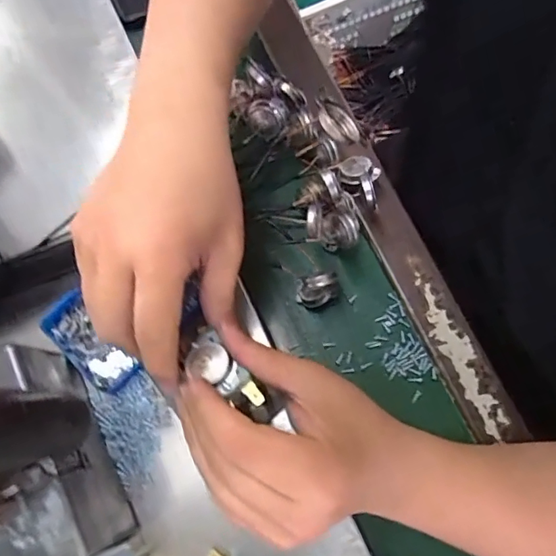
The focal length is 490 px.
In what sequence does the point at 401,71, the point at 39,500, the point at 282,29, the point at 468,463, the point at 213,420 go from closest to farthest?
1. the point at 213,420
2. the point at 39,500
3. the point at 468,463
4. the point at 282,29
5. the point at 401,71

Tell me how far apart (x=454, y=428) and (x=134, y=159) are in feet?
0.910

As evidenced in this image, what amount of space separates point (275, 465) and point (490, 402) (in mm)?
203

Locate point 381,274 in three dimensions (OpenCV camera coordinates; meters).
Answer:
(0.080, -0.002, 0.377)

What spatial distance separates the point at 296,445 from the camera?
222mm

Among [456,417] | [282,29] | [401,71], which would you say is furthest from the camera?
[401,71]

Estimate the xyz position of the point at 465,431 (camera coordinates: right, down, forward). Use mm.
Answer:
(136, 111, 347)

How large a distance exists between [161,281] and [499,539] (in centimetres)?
24.4

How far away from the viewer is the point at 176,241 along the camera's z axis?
23.8 cm

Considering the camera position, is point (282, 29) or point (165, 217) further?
point (282, 29)

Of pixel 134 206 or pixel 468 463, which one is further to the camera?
pixel 468 463

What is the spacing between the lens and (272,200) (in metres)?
0.371

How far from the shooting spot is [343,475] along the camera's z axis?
0.223m

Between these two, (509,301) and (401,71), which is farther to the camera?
(401,71)

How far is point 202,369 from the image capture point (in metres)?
0.251

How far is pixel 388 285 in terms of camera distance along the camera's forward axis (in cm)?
37.5

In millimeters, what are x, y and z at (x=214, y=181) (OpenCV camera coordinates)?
(-33, -50, 263)

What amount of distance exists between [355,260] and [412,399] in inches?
4.42

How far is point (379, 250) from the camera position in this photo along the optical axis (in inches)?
14.84

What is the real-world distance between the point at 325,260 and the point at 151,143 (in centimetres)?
16.8

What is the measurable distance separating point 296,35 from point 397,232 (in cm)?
18.2

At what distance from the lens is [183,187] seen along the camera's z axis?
0.249 m

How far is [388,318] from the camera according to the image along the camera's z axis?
1.210 ft
